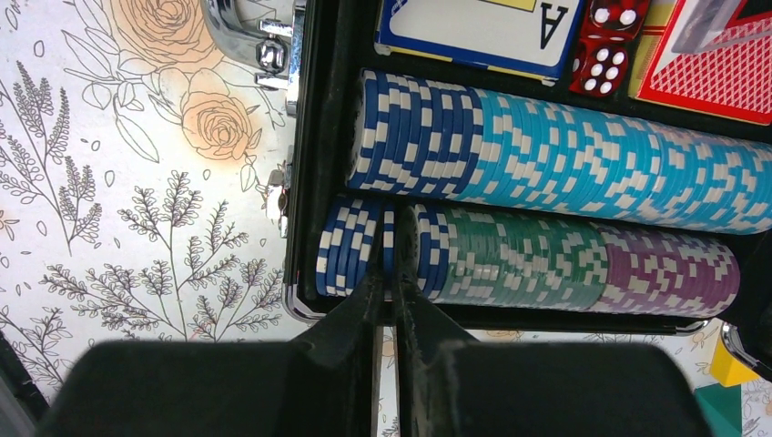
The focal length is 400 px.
Query: Along the approach direction, how far must the gripper still advance to reach the yellow block at (730, 370) (centimetres)?
Result: 0.7 centimetres.
Query: For the yellow block at (730, 370), what's the left/right correction for the gripper (centimetres)?
Result: Right: 22.2 centimetres.
